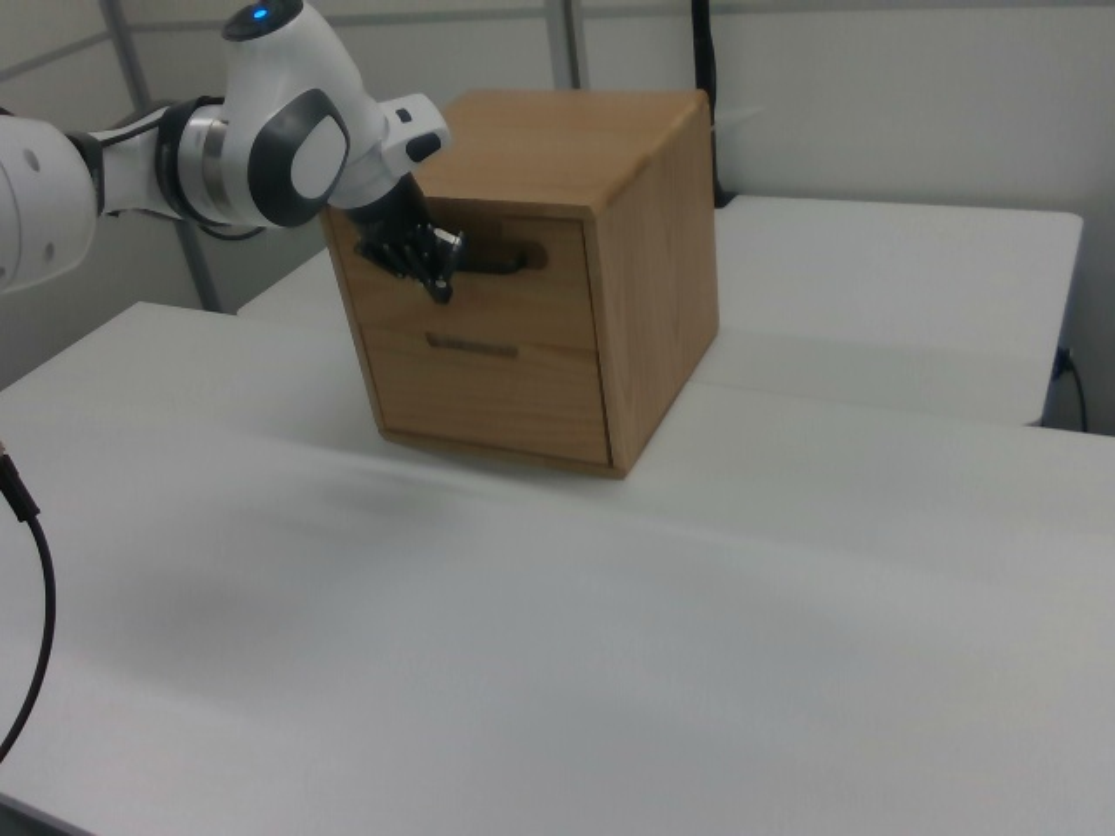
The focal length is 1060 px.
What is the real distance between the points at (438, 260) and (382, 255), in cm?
5.7
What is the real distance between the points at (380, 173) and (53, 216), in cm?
34.6
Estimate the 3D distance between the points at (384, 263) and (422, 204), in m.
0.10
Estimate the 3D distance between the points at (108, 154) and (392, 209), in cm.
25.2
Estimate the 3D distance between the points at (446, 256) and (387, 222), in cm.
7.6
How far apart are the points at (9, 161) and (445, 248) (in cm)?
46.7
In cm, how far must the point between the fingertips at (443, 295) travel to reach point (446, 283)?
2.6
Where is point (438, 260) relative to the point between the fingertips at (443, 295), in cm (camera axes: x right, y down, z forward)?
-0.1, -3.0, -4.5
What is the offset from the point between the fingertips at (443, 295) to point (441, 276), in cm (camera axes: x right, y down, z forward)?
0.4, -1.3, -5.8
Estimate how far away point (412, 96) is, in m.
0.98
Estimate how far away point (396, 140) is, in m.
0.93
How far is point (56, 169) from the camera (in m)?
0.64
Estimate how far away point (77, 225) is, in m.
0.66
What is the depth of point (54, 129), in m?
0.67
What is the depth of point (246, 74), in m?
0.82
